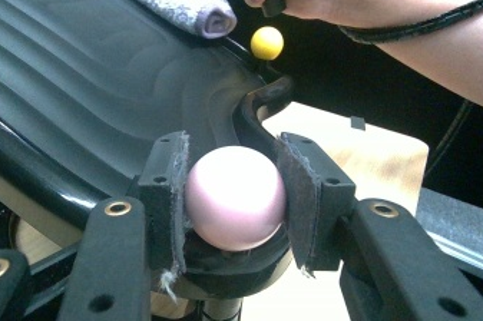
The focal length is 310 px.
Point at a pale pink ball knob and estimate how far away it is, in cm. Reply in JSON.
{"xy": [234, 188], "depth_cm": 8.5}
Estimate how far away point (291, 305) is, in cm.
21.6
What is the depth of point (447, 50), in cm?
26.6
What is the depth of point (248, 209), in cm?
8.3
